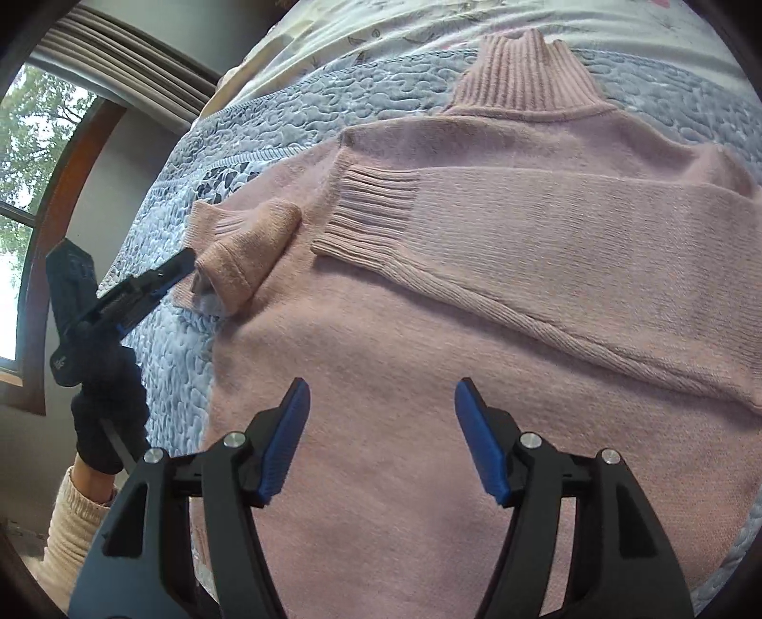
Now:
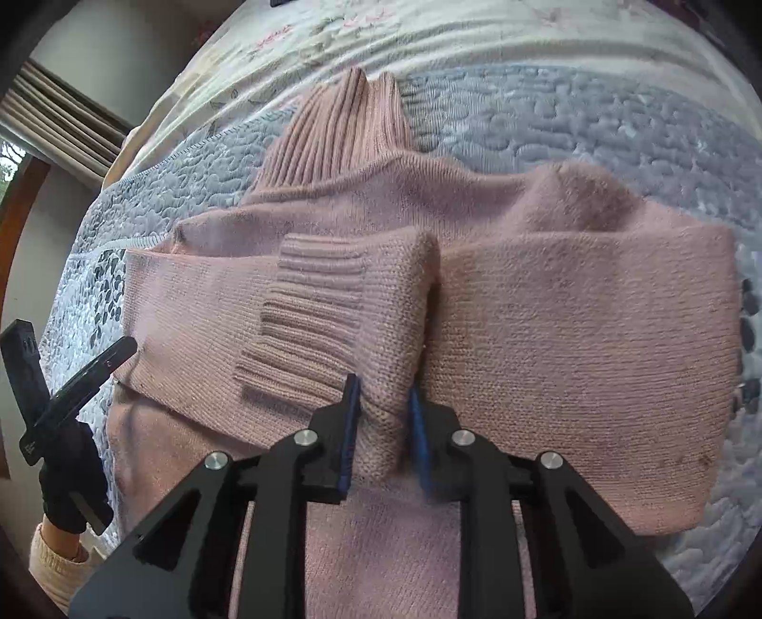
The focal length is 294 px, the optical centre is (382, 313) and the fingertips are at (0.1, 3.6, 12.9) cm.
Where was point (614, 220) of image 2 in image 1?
[747, 194]
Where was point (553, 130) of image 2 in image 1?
[698, 121]
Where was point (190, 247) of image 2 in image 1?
[362, 151]
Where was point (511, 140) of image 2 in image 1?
[675, 121]
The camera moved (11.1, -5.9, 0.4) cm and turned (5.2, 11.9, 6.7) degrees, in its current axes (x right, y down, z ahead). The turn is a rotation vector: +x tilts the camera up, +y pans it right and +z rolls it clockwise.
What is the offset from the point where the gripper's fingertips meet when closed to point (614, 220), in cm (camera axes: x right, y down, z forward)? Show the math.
In image 1: (747, 194)
Lens distortion: too large to triangulate
Depth ≈ 11.3 cm
Right of the camera ≈ 12.3 cm
Down from the camera ≈ -4.9 cm
From the fingertips = (right, down, depth) − fingertips = (12.3, -4.9, 11.3) − (0.1, 3.6, 12.9) = (12.2, -8.5, -1.6) cm
Between the fingers? no
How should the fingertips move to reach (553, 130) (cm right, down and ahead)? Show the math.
In image 1: (698, 121)
Lens distortion: too large to triangulate
Depth ≈ 14.8 cm
Right of the camera ≈ 11.9 cm
Down from the camera ≈ -12.7 cm
From the fingertips = (right, down, depth) − fingertips = (11.9, -12.7, 14.8) − (0.1, 3.6, 12.9) = (11.8, -16.3, 1.9) cm
Between the fingers? no
